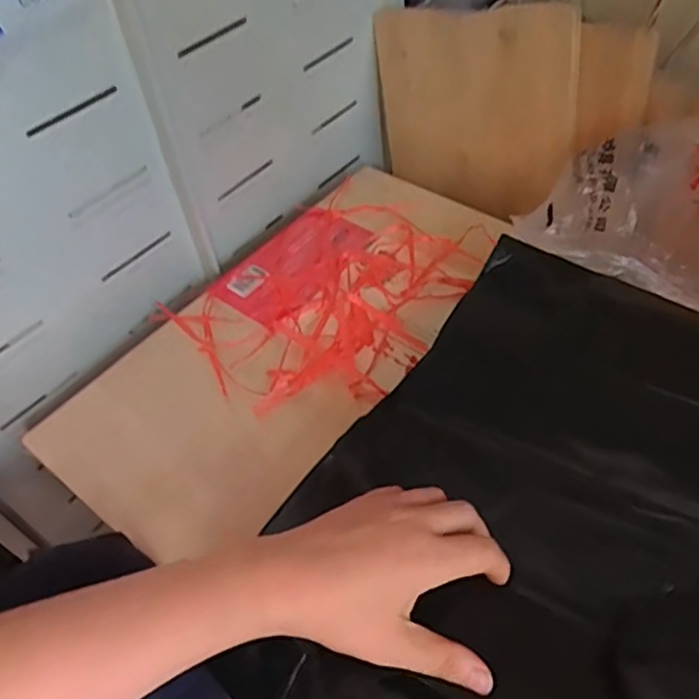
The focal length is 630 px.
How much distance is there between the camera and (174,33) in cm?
54.7

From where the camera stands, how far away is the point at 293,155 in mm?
759

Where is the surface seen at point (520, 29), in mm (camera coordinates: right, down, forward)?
(173, -325, 635)

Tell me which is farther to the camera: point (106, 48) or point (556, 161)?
point (556, 161)

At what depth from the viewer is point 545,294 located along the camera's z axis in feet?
1.67

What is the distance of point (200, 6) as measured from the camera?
56.1 centimetres

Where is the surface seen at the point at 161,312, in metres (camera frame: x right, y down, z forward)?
(-0.204, -0.041, 0.682)

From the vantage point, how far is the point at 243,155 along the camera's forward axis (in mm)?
692

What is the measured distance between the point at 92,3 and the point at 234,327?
296 millimetres

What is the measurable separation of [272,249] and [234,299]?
0.260ft

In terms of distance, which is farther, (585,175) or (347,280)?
(347,280)

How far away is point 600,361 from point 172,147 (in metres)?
0.44

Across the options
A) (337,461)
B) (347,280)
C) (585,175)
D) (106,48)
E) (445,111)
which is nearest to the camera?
(337,461)

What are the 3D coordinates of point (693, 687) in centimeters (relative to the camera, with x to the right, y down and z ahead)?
(18.5, 18.2, 33.4)

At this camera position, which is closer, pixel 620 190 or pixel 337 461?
pixel 337 461

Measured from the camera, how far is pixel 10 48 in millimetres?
456

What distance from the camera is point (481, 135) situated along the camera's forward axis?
0.72m

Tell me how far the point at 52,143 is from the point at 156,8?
14.1cm

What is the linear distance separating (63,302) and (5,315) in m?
0.06

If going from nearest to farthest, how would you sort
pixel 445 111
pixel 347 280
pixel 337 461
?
pixel 337 461 < pixel 347 280 < pixel 445 111

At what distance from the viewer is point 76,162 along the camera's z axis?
1.784ft

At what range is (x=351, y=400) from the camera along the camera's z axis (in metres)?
0.56

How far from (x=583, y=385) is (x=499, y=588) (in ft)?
0.55
